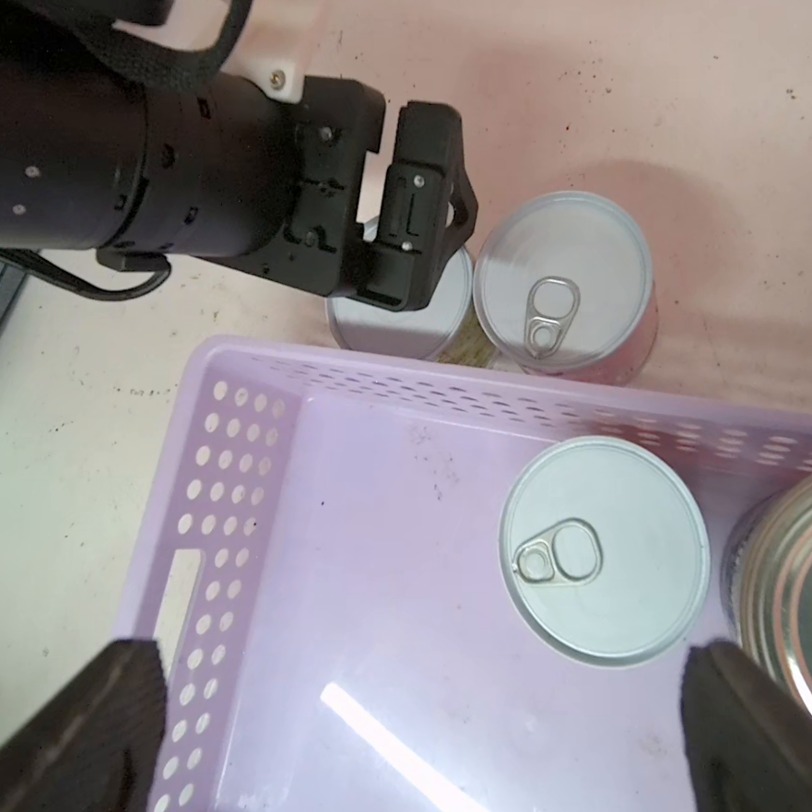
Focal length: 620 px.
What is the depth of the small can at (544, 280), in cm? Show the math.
Physical size ≈ 7.8 cm
Opposite edges: (477, 270), (655, 298)
Size in the image = √((655 − 477)² + (298 − 270)²) = 180 px
Depth = focal length × physical size / size in the image = 620 × 7.8 / 180 = 26.9 cm
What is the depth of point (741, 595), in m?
0.169
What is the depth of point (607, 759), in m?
0.262
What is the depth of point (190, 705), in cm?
30.1
